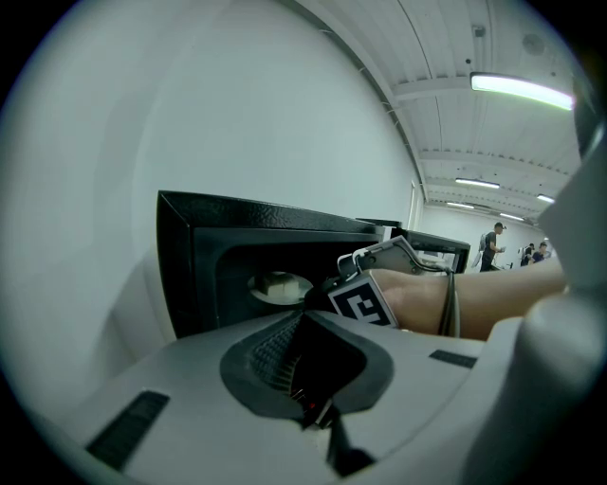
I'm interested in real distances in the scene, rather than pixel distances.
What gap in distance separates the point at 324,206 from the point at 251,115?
63.3 cm

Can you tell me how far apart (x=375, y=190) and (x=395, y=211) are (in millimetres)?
875

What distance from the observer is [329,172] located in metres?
0.852

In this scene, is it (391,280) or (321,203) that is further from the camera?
(321,203)

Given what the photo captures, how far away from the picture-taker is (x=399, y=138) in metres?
1.729

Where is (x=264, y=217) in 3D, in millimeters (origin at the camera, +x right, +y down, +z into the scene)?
(-29, -19, 104)

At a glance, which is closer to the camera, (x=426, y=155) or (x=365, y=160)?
(x=365, y=160)

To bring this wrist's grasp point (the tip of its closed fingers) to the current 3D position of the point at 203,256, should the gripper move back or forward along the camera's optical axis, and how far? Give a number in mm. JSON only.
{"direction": "back", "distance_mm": 31}

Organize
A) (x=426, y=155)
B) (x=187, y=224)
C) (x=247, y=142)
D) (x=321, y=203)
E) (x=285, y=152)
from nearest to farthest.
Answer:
(x=187, y=224) → (x=247, y=142) → (x=285, y=152) → (x=321, y=203) → (x=426, y=155)

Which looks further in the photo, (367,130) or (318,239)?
(367,130)

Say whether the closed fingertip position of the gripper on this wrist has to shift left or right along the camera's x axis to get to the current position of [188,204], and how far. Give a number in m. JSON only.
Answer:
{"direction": "left", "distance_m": 0.074}

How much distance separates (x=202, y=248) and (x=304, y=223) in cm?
8.7

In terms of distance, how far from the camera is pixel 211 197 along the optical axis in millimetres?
76

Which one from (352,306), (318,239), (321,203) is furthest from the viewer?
(321,203)

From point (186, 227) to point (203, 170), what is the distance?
523 millimetres

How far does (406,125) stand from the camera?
151.9 centimetres

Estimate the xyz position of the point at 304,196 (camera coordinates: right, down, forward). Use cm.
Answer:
(0.8, -25.3, 76.4)

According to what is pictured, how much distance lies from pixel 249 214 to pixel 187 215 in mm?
40

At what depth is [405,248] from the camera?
0.176 m

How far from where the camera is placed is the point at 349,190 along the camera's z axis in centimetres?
102.7

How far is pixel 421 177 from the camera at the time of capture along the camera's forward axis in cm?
276.4

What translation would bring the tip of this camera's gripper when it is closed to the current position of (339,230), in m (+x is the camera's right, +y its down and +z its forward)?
(0.036, -0.068, 0.066)

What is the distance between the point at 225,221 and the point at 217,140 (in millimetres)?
572

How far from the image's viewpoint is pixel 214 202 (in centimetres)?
7.8

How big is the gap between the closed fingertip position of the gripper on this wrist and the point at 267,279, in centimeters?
21.7

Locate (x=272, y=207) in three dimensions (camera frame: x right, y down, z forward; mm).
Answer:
(-24, -27, 107)

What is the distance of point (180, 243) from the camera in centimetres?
6.9
